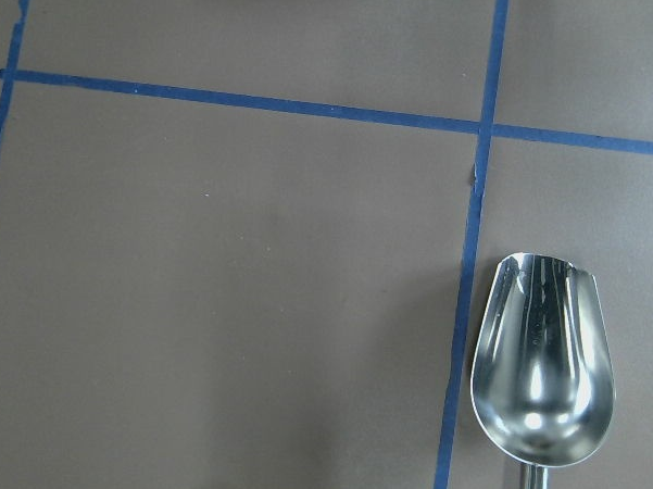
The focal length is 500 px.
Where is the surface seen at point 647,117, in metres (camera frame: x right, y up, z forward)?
(0.250, 0.099, 0.386)

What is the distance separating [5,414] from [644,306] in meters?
0.510

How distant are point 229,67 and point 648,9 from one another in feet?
1.109

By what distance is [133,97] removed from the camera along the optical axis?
0.417m

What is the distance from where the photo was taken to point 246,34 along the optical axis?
414 millimetres

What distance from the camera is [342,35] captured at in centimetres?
40.8

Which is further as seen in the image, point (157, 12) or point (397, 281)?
point (157, 12)

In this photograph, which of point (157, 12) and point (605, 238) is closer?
point (605, 238)

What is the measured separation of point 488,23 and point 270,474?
396 mm

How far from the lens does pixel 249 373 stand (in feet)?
1.303

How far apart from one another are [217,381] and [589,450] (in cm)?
27.1

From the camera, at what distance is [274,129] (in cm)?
40.7

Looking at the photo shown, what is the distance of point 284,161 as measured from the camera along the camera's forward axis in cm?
40.5

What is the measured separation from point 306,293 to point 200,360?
0.326 ft

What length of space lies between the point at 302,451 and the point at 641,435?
10.05 inches

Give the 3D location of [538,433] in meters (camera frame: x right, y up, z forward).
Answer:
(0.152, -0.135, 0.359)

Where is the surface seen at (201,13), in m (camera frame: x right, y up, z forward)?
(-0.104, 0.193, 0.418)

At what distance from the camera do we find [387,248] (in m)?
0.395

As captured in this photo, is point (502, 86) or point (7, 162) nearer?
point (502, 86)

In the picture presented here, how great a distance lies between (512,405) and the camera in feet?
1.210

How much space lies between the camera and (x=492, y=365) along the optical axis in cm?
37.5
